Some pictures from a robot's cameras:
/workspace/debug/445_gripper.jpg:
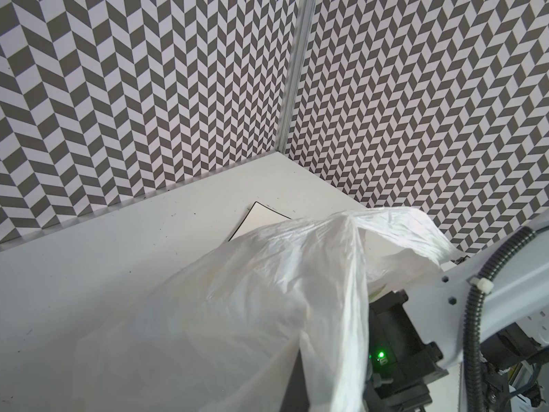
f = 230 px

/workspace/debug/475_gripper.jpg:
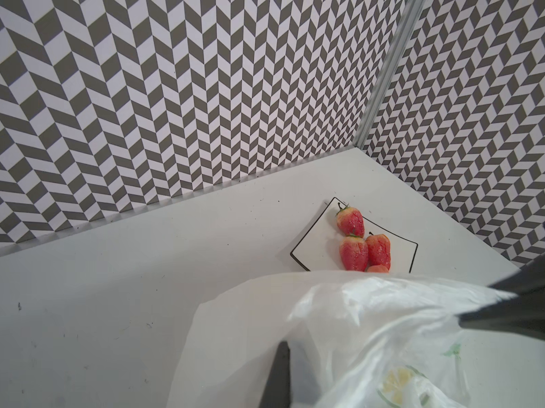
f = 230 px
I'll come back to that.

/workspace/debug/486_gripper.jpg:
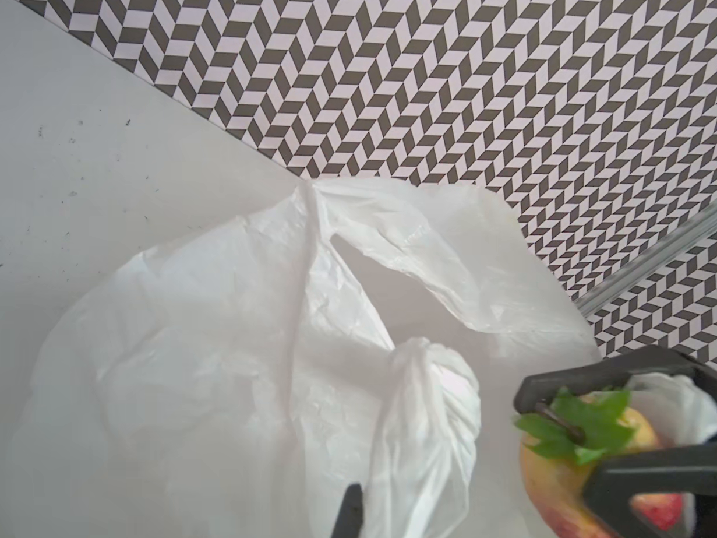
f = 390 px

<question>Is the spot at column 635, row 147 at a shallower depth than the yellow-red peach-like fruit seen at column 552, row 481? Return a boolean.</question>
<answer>false</answer>
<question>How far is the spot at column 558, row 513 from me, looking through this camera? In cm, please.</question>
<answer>about 14.7 cm</answer>
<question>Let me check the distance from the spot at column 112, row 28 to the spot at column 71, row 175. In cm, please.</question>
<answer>about 24.7 cm</answer>
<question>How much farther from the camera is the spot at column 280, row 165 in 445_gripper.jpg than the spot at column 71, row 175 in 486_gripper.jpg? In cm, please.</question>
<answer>43.3 cm</answer>
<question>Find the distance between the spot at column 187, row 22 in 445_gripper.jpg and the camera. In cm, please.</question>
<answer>about 48.4 cm</answer>
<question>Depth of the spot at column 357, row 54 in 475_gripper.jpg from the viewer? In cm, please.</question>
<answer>about 61.5 cm</answer>
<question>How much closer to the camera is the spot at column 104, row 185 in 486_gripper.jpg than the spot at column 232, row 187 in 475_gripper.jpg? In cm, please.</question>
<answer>20.4 cm</answer>
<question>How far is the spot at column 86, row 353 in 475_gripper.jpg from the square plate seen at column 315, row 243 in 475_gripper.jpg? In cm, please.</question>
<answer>about 39.4 cm</answer>
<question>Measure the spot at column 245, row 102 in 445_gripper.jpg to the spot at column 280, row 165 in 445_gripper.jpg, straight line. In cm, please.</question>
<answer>about 20.3 cm</answer>
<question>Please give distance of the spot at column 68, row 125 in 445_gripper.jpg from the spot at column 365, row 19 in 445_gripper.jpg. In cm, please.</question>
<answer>about 68.0 cm</answer>
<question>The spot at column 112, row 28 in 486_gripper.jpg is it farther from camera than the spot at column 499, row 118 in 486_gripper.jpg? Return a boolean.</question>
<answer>false</answer>
